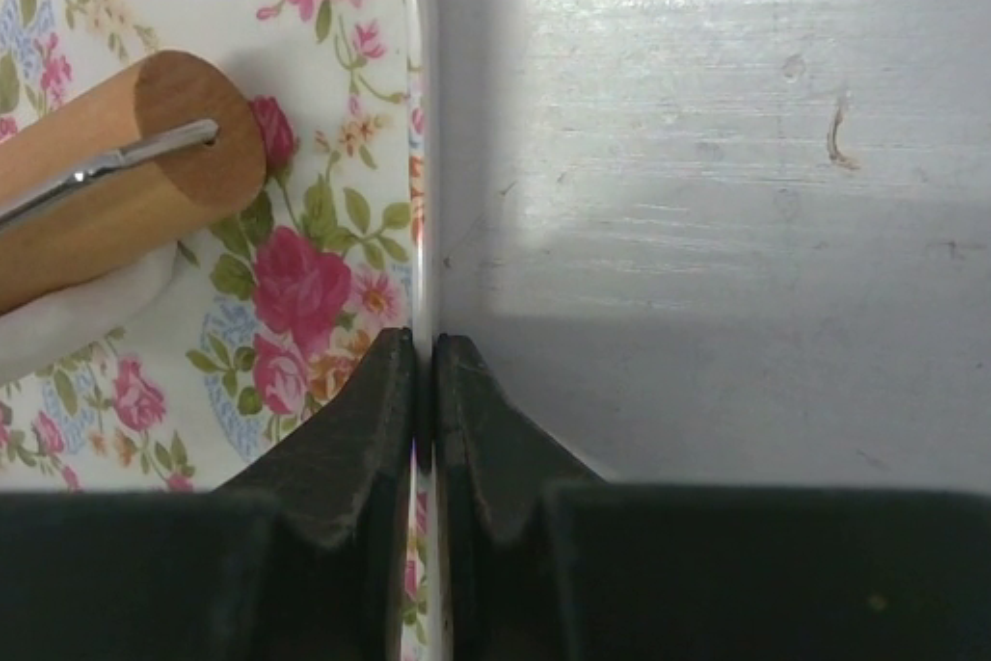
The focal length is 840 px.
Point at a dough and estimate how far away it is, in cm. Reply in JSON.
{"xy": [45, 332], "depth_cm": 15.6}
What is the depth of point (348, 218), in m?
0.151
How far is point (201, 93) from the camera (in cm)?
14.4
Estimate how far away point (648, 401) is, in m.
0.133
